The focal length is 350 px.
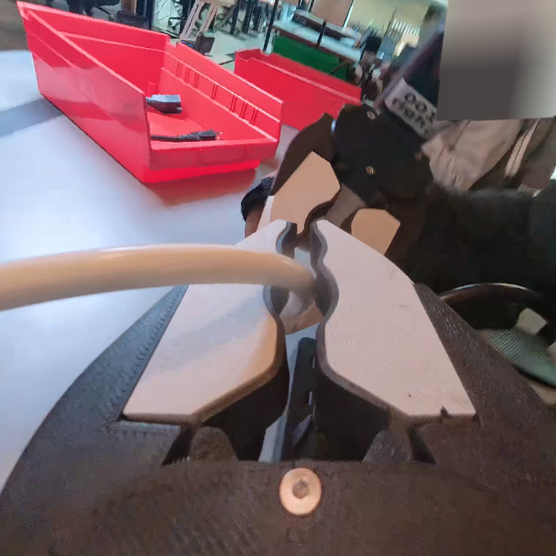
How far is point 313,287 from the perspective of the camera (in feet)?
0.340

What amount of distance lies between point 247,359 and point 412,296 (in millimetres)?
45

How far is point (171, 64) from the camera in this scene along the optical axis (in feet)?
1.911

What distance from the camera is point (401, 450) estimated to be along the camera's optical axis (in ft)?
0.194

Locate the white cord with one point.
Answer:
[87,273]

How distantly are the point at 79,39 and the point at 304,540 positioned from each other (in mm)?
646

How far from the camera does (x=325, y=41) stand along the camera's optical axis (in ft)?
8.628

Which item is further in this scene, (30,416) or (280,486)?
(30,416)

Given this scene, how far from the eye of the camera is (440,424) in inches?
2.49

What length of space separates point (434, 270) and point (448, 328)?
0.300m

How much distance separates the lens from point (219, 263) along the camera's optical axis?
0.240ft

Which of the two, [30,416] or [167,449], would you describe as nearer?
[167,449]

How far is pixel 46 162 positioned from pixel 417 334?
0.433 m

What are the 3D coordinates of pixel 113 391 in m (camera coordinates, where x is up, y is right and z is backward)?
(-0.021, -0.031, -0.072)

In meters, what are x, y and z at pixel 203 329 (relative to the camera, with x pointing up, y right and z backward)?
(-0.011, -0.016, -0.084)

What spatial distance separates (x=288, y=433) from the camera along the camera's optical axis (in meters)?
0.224

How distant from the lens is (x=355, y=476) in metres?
0.053
